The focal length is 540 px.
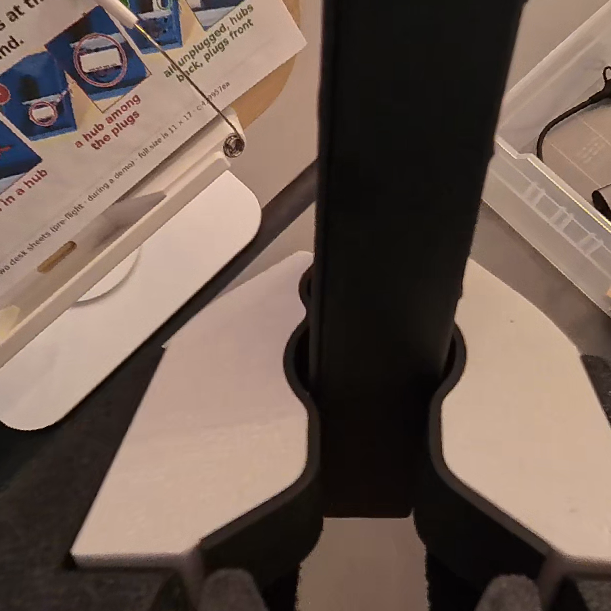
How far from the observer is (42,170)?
238 millimetres

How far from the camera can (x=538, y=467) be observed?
0.233 feet

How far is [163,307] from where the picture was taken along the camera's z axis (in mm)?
398

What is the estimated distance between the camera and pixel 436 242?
0.068 m

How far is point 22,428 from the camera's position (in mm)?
386

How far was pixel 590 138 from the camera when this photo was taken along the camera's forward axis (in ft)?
1.322

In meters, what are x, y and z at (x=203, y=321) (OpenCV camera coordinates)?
(-0.018, 0.003, 0.104)

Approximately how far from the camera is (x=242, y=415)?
3.28 inches

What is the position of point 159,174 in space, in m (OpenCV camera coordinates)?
(-0.067, -0.062, 0.267)

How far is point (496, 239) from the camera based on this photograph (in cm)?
39.3

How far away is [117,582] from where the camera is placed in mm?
64

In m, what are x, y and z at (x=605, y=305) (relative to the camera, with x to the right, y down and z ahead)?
(0.215, 0.000, 0.363)
